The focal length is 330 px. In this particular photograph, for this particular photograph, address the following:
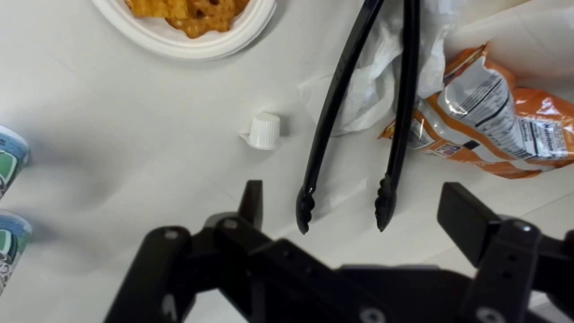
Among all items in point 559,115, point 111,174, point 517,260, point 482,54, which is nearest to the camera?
point 517,260

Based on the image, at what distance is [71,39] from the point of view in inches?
10.96

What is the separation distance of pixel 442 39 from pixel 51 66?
1.083ft

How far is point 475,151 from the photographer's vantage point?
0.312m

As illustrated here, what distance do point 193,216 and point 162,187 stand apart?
56mm

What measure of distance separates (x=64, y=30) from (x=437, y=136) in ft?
1.121

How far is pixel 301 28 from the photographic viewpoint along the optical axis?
11.27 inches

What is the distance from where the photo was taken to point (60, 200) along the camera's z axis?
0.382 metres

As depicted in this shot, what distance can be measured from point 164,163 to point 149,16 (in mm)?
158

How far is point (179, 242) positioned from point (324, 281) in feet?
0.160

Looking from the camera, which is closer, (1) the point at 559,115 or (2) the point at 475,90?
(2) the point at 475,90

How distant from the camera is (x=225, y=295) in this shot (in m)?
0.114

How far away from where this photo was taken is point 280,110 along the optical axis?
1.093 ft

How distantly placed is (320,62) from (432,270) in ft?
0.801

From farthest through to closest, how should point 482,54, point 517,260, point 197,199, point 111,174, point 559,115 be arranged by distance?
point 197,199, point 111,174, point 559,115, point 482,54, point 517,260

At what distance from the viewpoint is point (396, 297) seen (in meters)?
0.085

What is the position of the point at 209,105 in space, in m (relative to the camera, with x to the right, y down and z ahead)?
(-0.079, -0.057, 0.325)

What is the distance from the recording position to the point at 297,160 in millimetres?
375

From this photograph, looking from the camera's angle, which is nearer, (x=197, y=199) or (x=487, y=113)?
(x=487, y=113)

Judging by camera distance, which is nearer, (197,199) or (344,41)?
(344,41)

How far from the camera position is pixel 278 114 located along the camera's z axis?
0.336m

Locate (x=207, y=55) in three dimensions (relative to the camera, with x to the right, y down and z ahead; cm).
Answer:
(-7.0, -9.1, 28.1)

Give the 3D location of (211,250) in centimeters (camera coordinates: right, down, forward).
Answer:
(-2.6, 3.0, 11.1)
